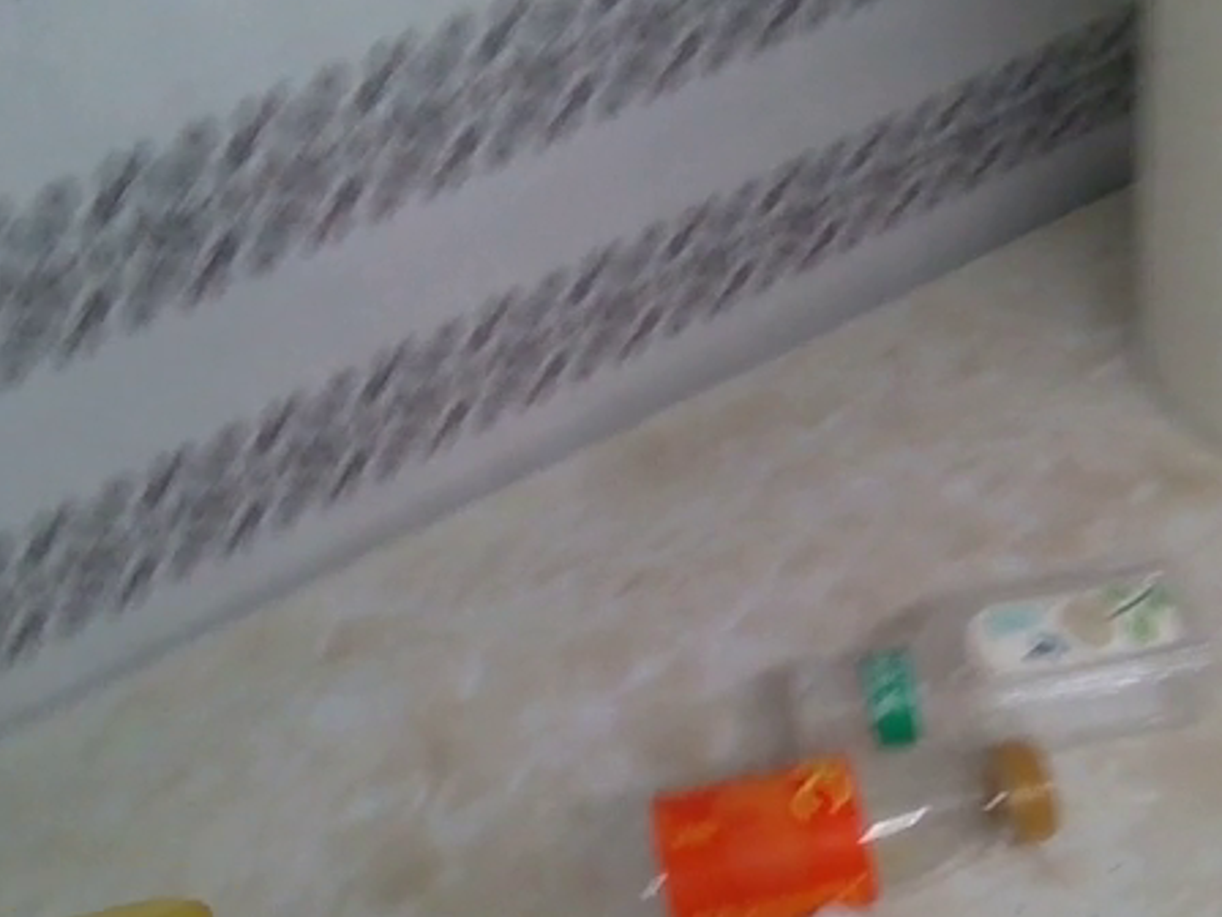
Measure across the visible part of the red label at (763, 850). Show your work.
True size ~ 7.2 cm
Edge pixels: (663, 873), (863, 828)
Size in pixels = sqrt((863 - 663)**2 + (873 - 828)**2) = 205 px
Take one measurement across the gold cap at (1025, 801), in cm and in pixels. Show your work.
True size ~ 3.8 cm
Edge pixels: (1012, 740), (1034, 841)
Size in pixels = sqrt((1034 - 1012)**2 + (841 - 740)**2) = 103 px
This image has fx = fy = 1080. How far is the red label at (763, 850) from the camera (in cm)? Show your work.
Depth = focal length * true size / size in pixels = 1080 * 7.2 / 205 = 37.9 cm
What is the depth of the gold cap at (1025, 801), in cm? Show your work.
Depth = focal length * true size / size in pixels = 1080 * 3.8 / 103 = 39.8 cm
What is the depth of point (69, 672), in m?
0.566
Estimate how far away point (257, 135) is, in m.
0.456
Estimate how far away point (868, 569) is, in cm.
52.9
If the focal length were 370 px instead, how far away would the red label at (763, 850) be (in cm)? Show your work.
Depth = focal length * true size / size in pixels = 370 * 7.2 / 205 = 13.0 cm
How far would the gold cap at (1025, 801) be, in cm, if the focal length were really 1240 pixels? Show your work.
Depth = focal length * true size / size in pixels = 1240 * 3.8 / 103 = 45.7 cm
